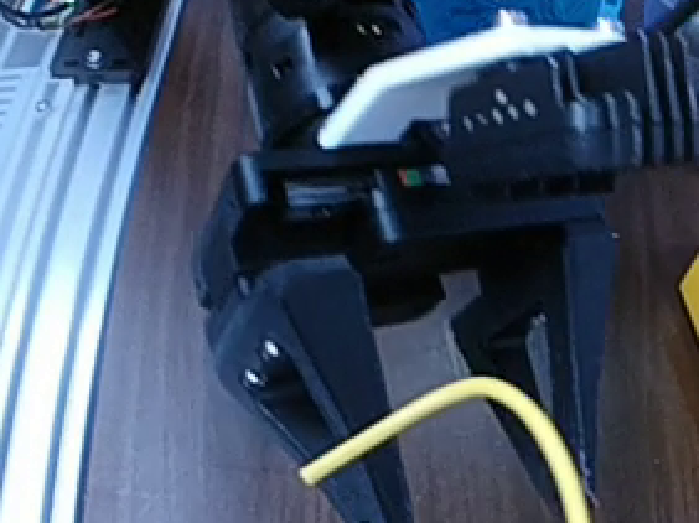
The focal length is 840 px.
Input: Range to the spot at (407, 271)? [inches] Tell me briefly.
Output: From where the picture was taken, the spot at (407, 271) is about 9.1 inches away.
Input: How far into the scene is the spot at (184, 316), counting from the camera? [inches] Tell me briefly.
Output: From where the picture was taken, the spot at (184, 316) is about 17.8 inches away.
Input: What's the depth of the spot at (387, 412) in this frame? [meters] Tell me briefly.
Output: Seen from the camera, the spot at (387, 412) lies at a depth of 0.187 meters.
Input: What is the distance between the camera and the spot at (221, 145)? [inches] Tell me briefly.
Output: The distance from the camera to the spot at (221, 145) is 20.4 inches.
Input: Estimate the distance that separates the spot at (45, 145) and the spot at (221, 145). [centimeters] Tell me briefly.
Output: The estimated distance from the spot at (221, 145) to the spot at (45, 145) is 11.7 centimeters.
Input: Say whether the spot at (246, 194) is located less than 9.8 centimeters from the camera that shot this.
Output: No.
